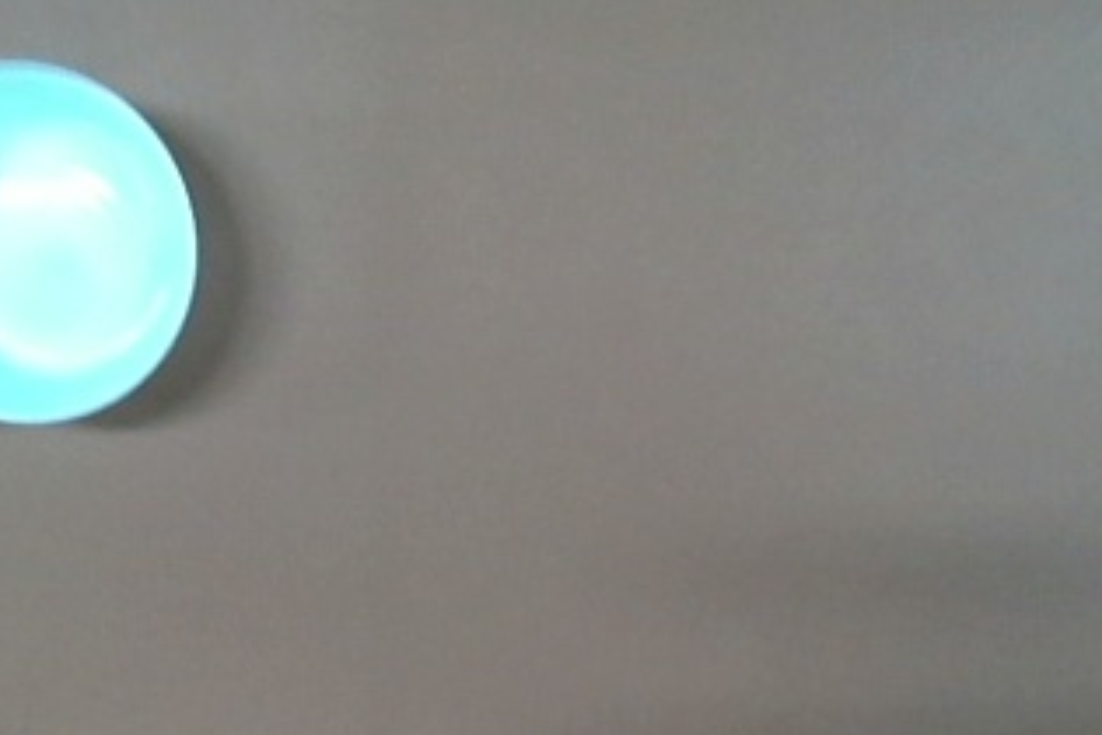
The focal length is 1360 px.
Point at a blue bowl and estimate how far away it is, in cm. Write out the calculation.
Location: (15, 229)
Edge pixels: (20, 64), (20, 421)
Apparent size = 421 - 64 = 357 px
Real size ≈ 12.3 cm
Distance = focal length · real size / apparent size = 1360 · 12.3 / 357 = 46.9 cm
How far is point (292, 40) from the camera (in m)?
0.490
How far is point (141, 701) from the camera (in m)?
0.531
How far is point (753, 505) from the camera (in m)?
0.513
